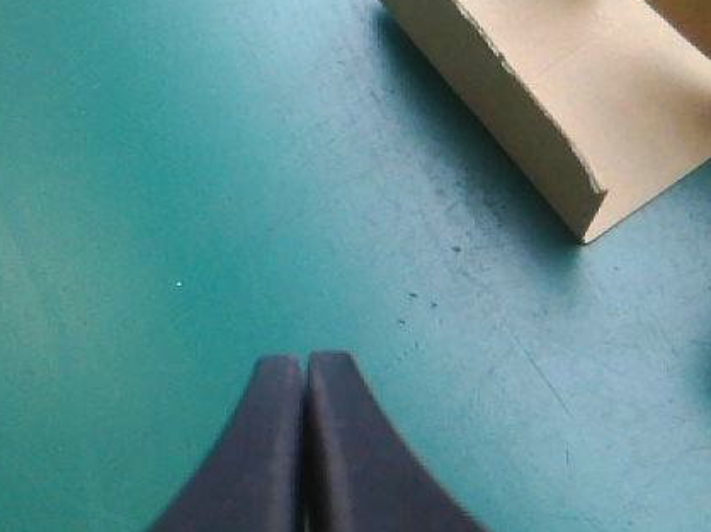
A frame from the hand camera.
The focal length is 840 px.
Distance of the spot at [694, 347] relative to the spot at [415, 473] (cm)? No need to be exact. 31 cm
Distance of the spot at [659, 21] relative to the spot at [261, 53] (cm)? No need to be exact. 20 cm
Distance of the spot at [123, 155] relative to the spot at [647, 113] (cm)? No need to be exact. 27 cm
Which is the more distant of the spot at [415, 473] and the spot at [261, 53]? The spot at [261, 53]
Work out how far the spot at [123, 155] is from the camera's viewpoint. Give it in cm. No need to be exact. 45 cm
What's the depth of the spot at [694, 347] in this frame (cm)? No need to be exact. 37 cm
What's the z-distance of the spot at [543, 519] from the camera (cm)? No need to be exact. 36 cm
